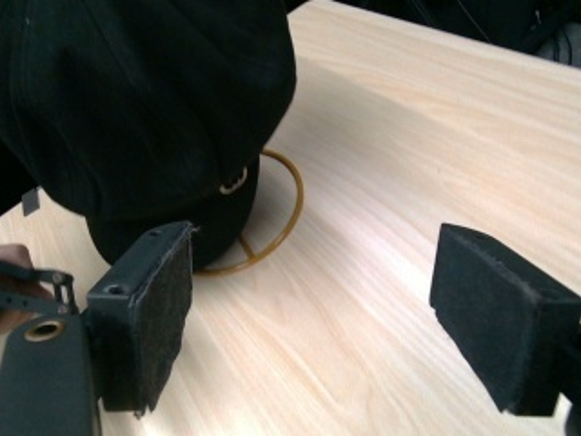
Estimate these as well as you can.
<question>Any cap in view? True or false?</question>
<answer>True</answer>
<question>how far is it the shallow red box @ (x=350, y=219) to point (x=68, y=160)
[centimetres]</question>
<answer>Not in this picture</answer>
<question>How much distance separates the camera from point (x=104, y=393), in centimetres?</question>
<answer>6.9 cm</answer>
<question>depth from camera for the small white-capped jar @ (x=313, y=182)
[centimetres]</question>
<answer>Not visible</answer>
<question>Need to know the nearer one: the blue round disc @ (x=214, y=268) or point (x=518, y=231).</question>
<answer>Not in the image</answer>
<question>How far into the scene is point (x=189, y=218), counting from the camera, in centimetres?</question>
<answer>27.9 cm</answer>
